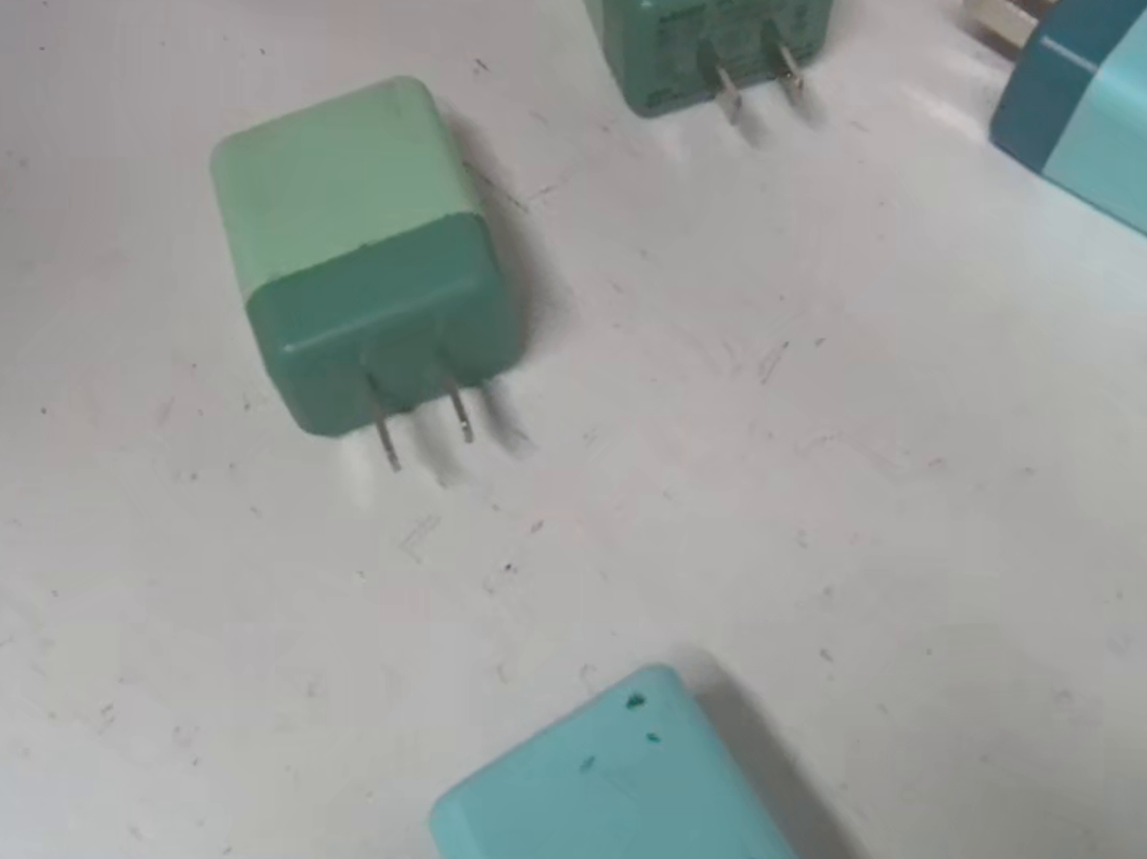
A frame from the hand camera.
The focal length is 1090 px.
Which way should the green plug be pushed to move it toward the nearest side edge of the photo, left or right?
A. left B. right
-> A
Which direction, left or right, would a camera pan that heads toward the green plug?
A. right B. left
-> B
